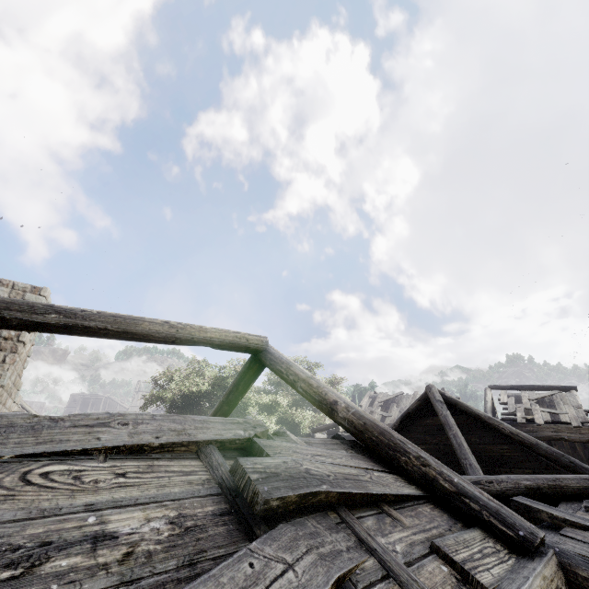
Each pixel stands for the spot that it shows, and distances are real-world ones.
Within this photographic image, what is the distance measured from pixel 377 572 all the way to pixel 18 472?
2.34 metres

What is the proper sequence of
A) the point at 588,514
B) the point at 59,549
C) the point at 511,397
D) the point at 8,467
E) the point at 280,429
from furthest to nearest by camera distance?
the point at 511,397 → the point at 588,514 → the point at 280,429 → the point at 8,467 → the point at 59,549

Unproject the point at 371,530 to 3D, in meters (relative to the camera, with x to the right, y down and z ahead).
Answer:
(0.63, 1.93, 2.40)

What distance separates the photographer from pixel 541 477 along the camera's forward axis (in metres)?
5.79

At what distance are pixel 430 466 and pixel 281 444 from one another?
78.4 inches

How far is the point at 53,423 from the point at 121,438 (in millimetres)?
465

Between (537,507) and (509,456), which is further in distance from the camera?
(509,456)

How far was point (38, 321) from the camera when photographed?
4.26 meters

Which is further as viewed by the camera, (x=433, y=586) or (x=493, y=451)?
(x=493, y=451)

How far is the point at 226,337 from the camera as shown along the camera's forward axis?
6078 mm

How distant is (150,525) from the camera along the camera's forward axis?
1.70m

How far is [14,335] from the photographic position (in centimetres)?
1134

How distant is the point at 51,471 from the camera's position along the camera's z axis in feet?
5.90

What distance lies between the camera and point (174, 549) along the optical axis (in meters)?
1.61

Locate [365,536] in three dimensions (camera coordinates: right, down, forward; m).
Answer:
(0.55, 1.86, 2.27)

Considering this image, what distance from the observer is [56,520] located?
1.52 metres

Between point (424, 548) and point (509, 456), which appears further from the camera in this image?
point (509, 456)

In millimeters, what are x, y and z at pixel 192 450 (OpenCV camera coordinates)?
(-886, 1359, 2566)

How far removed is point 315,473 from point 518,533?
221cm

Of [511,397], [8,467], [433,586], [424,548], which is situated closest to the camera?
[8,467]

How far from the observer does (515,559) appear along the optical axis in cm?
270

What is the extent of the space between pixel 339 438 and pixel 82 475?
141 inches

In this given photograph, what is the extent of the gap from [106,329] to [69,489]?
356cm
